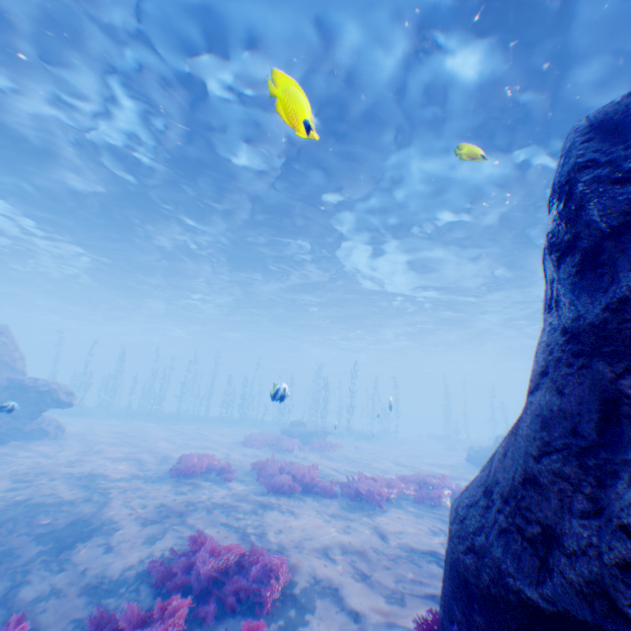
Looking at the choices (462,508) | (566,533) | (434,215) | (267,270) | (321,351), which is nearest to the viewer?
(566,533)

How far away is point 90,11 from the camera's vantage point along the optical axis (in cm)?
855

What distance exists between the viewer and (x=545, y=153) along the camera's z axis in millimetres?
11711

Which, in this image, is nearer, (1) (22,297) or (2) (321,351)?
(1) (22,297)

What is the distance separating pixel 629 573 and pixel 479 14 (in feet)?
36.3

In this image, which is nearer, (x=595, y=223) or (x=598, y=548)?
(x=598, y=548)

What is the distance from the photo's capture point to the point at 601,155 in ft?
9.48

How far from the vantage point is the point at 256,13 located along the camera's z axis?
8.26 metres

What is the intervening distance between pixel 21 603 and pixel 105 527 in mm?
2144

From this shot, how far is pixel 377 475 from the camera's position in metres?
12.2

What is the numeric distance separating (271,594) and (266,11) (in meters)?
12.9

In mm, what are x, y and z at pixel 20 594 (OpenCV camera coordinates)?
(-5082, 4793, 5430)

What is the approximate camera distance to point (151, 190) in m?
16.0

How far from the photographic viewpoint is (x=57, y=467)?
11492mm

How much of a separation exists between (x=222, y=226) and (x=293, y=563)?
55.7 feet

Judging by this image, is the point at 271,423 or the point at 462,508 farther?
the point at 271,423

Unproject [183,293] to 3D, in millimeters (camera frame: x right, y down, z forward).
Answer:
(-13441, -2265, 32219)

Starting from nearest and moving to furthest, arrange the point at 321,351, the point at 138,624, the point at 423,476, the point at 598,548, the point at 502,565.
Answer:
the point at 598,548 → the point at 502,565 → the point at 138,624 → the point at 423,476 → the point at 321,351

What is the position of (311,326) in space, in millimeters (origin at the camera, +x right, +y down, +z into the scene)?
(-583, 1489, 41438)

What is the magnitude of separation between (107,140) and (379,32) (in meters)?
11.2

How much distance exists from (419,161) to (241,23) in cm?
760

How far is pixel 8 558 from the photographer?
20.3 feet

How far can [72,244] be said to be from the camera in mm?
23078
